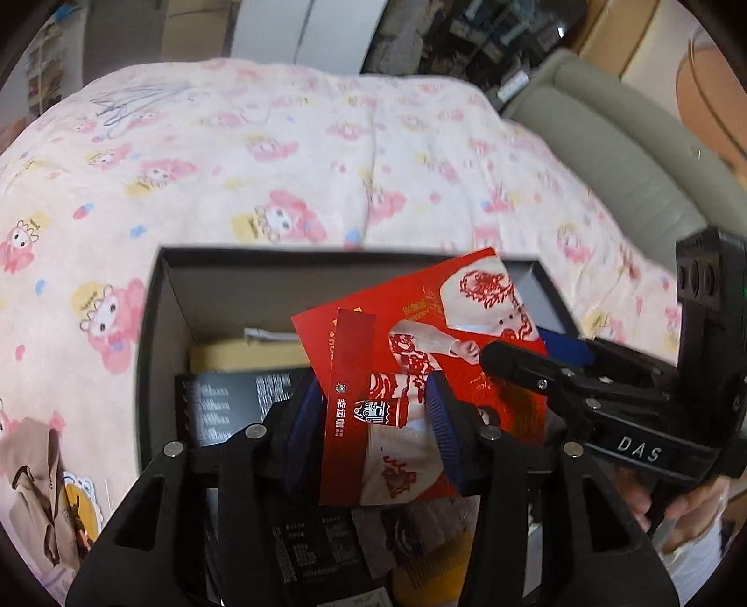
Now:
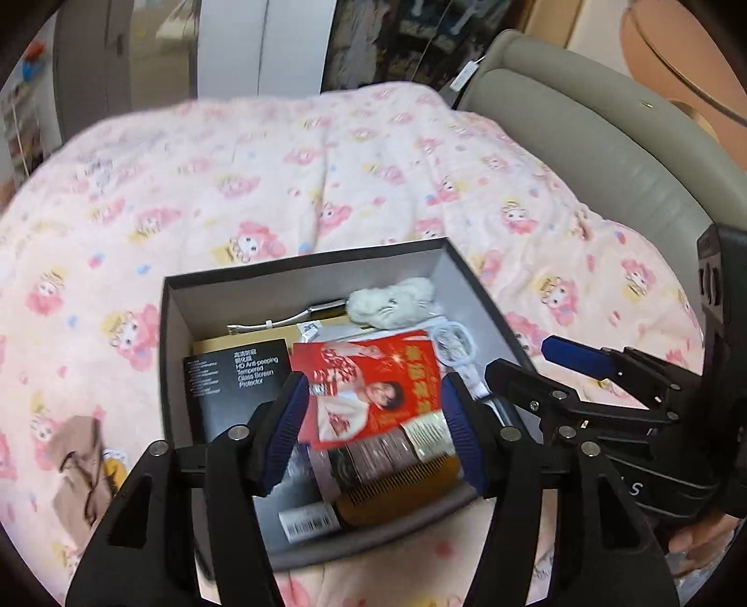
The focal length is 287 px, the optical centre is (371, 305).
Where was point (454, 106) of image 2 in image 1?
[499, 115]
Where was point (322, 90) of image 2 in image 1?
[364, 73]
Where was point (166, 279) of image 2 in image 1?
[161, 249]
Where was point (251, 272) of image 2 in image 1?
[302, 260]
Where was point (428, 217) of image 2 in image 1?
[486, 226]
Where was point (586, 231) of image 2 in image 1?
[633, 271]
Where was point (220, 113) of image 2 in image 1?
[255, 74]
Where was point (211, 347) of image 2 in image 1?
[219, 361]
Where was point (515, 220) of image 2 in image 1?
[570, 247]
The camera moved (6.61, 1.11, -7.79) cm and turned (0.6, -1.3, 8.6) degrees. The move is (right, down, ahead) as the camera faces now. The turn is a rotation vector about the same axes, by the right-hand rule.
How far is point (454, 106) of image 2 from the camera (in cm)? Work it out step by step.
Match in image 1: (499, 115)
Lens distortion: too large to triangulate
Estimated depth ≈ 107.9 cm
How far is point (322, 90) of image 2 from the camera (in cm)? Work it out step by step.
Match in image 1: (364, 73)
Lens distortion: too large to triangulate
Estimated depth ≈ 141.6 cm
